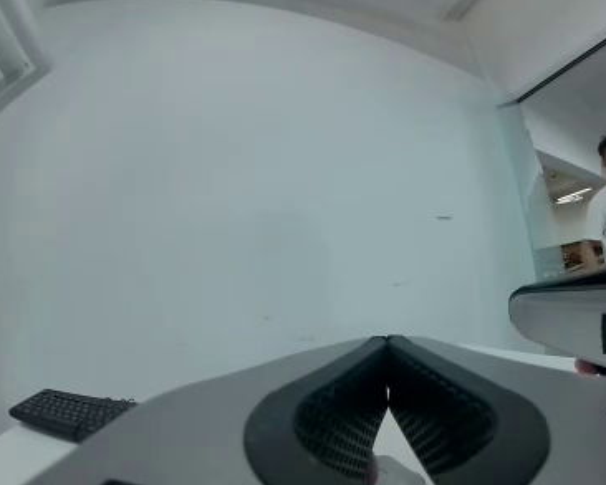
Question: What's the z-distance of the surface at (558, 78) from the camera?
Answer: 1.23 m

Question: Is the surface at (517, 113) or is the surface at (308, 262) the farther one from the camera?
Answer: the surface at (517, 113)

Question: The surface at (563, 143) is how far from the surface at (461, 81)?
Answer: 1.73 m

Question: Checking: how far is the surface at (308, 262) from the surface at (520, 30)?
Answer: 2.82 m

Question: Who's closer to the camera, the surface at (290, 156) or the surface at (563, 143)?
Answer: the surface at (290, 156)

